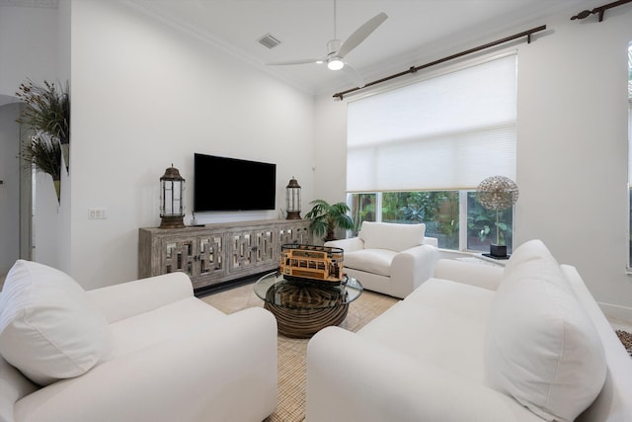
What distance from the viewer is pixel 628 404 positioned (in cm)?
57

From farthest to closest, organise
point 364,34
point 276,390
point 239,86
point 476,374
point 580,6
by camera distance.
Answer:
point 239,86, point 580,6, point 364,34, point 276,390, point 476,374

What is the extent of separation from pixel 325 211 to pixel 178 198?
2350mm

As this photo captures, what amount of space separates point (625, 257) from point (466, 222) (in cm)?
139

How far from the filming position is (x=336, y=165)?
15.2ft

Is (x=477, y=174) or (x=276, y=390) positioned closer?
(x=276, y=390)

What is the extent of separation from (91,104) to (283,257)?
8.21ft

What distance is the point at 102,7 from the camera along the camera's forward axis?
2.57 metres

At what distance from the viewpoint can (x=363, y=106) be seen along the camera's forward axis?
14.1ft

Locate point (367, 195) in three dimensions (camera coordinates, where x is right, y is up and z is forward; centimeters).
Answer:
(90, 27, 438)

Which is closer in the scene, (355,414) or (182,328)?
(355,414)

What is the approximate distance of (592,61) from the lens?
254 cm

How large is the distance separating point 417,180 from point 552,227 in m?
1.59

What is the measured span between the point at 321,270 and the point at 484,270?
1308 millimetres

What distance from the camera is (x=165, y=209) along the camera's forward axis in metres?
2.85

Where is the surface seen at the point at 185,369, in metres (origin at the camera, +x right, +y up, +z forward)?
(-0.44, -0.54, 0.86)

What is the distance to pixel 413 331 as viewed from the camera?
1315mm

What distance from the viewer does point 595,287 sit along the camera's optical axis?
2.55 m

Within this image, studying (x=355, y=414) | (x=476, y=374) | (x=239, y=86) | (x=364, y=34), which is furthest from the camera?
(x=239, y=86)

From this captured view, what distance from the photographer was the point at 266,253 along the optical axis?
3596 mm

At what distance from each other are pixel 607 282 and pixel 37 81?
654 cm

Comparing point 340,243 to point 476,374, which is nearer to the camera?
point 476,374

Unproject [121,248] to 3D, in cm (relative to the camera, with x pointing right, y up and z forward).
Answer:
(-211, -41, 276)
